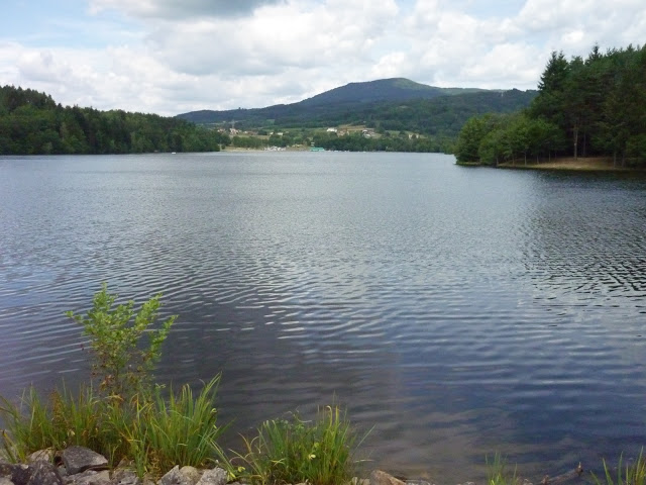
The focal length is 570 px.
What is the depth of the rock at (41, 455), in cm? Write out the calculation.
Opposite edges: (29, 455), (54, 456)
True size ≈ 34.7 cm
Size in the image = √((54 − 29)² + (456 − 455)²) = 25 px
Distance = focal length × true size ÷ size in the image = 570 × 34.7 ÷ 25 = 791.2 cm
